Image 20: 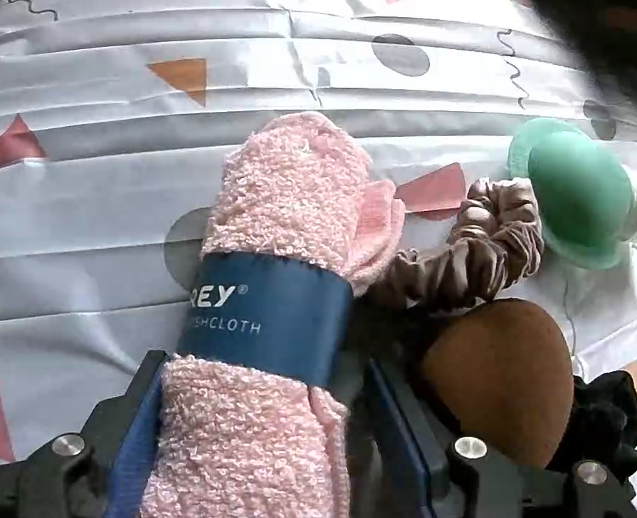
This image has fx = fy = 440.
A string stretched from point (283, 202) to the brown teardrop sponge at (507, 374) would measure 7 centimetres.
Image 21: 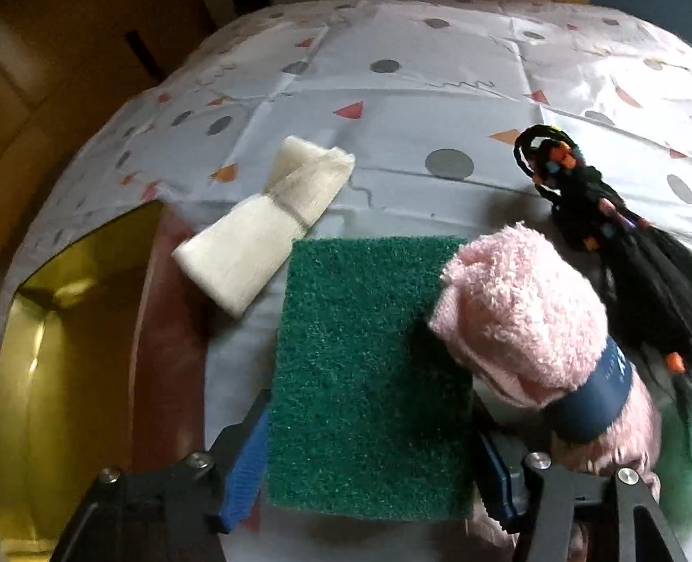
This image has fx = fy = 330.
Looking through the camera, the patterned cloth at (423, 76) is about 26 centimetres away.
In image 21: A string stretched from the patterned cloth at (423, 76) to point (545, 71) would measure 14 centimetres.
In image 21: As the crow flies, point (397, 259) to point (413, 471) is 7 centimetres.
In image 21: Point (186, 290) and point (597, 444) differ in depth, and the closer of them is point (597, 444).
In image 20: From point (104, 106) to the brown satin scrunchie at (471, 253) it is 14 centimetres.
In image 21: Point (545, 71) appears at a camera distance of 24 centimetres.
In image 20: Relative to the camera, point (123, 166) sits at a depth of 14 centimetres.
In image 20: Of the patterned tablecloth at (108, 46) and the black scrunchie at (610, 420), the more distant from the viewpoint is the patterned tablecloth.
